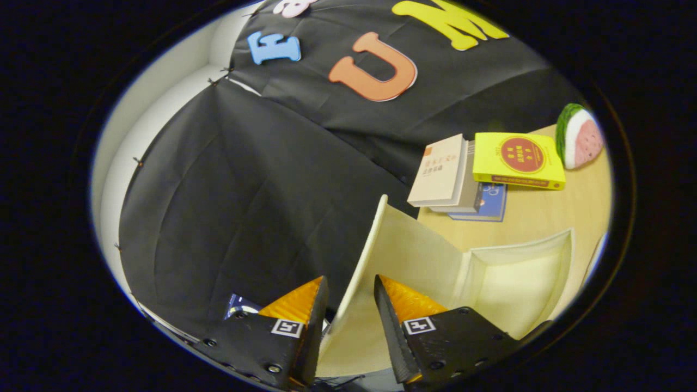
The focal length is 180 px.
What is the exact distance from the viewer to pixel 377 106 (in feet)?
2.177

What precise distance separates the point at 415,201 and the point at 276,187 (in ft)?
2.076

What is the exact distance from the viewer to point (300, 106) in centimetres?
81.3

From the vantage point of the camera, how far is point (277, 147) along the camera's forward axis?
0.806 meters

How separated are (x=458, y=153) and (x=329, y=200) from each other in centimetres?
62.4

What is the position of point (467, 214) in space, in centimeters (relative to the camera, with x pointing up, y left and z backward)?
(-4.7, -32.0, -41.7)

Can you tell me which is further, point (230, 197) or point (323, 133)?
point (323, 133)

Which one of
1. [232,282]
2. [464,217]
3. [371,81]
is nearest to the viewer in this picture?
[464,217]

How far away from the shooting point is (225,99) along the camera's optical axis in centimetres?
70.4

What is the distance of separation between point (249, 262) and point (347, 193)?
647mm

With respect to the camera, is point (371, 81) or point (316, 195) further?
point (316, 195)

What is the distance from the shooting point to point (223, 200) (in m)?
0.695

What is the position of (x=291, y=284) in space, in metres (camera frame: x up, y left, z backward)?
(-0.494, 0.320, -0.756)

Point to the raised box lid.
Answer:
[381, 256]

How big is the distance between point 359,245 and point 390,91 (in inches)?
33.23

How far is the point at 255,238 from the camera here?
2.410ft

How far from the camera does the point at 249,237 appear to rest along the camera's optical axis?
72.3 centimetres

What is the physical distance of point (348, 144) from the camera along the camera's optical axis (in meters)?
0.928
